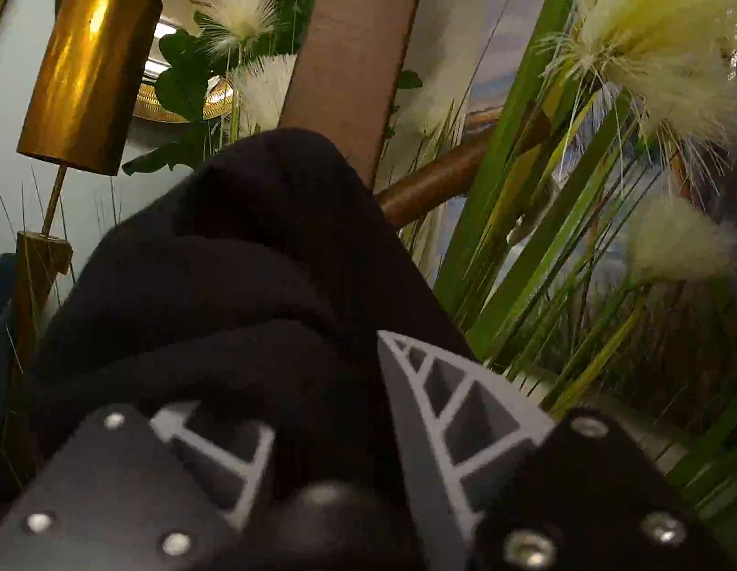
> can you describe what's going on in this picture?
a gripper with grey lattice fingers is right up against a bunched piece of black fabric. behind it there are tall green stems with fluffy pale yellow tops, some brown wooden bars, and a shiny gold cylinder at the upper left.
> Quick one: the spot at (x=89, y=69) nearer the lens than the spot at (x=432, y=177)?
Nope.
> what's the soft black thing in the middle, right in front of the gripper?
a piece of dark fabric
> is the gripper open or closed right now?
it's open, with the two fingers spread apart.
